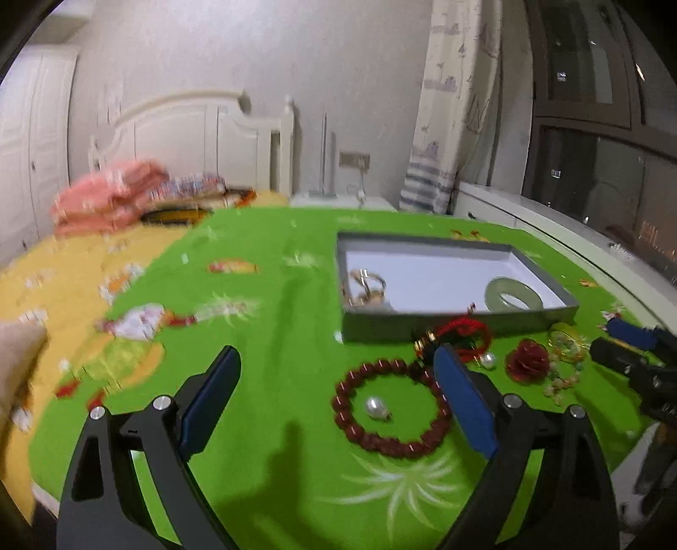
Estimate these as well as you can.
Q1. Measure pixel (449, 138) to pixel (389, 334), straight line. I need it in cm. Roughly is fine.
A1. 102 cm.

Q2. Measure pixel (169, 394) to pixel (395, 290), straight line. I need it in cm. Roughly is fine.
A2. 24 cm.

Q3. Measure pixel (485, 115) to pixel (344, 502), straight line. I need it in cm. Roughly is fine.
A3. 121 cm.

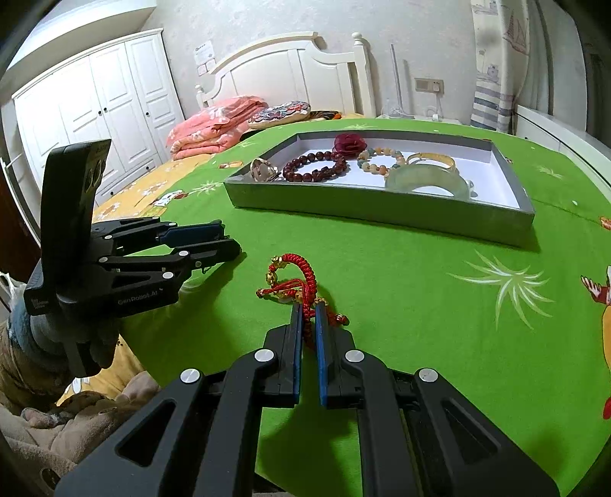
Q4. Measure pixel (319, 435) to pixel (367, 187), straight line. I need it in cm. Roughly is fine.
A4. 16 cm.

Q5. Measure pixel (173, 343) to pixel (494, 188), straight line. I need it in cm. Roughly is fine.
A5. 32 cm.

Q6. Measure pixel (193, 260) to pixel (230, 298), straight line. I need it in cm. Roughly is fine.
A6. 4 cm.

